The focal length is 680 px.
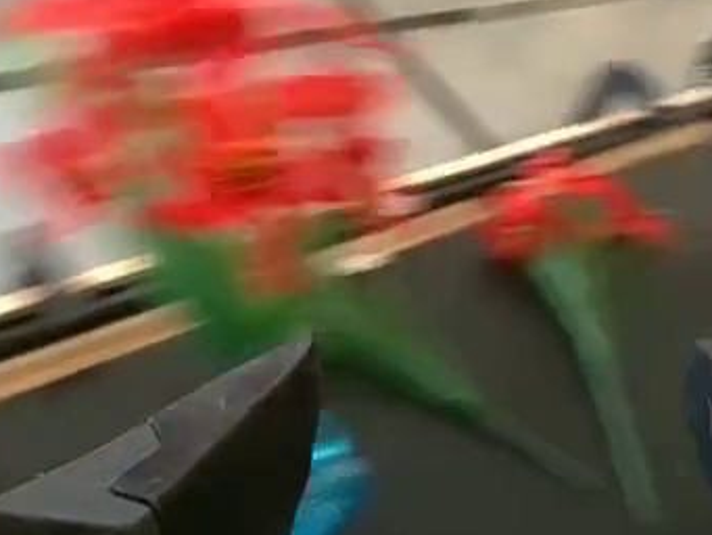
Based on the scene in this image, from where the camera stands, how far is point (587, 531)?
16.54 inches

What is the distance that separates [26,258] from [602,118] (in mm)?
557

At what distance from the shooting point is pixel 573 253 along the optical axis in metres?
0.540

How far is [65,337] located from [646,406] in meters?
0.405

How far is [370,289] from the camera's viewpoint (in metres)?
0.513

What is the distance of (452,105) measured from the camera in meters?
2.271

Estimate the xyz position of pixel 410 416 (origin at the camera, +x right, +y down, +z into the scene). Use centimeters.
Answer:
(3.8, 10.0, 45.5)

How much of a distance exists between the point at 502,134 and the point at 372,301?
1839 millimetres

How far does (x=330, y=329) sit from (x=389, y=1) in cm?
240.7

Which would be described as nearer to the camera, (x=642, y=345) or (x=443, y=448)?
(x=443, y=448)

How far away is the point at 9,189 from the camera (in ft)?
5.721

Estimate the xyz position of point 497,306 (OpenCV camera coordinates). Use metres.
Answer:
(0.113, 0.030, 0.525)

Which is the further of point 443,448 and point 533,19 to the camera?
point 533,19

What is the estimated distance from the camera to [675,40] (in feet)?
9.352

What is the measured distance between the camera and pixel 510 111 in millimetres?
2302

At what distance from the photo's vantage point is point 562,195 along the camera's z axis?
1.842 ft

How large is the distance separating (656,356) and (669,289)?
8.0 cm

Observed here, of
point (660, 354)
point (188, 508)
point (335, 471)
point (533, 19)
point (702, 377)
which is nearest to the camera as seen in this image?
point (188, 508)

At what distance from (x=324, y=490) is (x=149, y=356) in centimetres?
14.2

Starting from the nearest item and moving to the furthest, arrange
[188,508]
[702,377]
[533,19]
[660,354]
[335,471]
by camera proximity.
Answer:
[188,508]
[702,377]
[335,471]
[660,354]
[533,19]

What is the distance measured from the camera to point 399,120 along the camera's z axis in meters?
2.176

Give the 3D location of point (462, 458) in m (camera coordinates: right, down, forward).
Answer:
(0.071, 0.125, 0.441)

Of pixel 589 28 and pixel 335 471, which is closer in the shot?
pixel 335 471
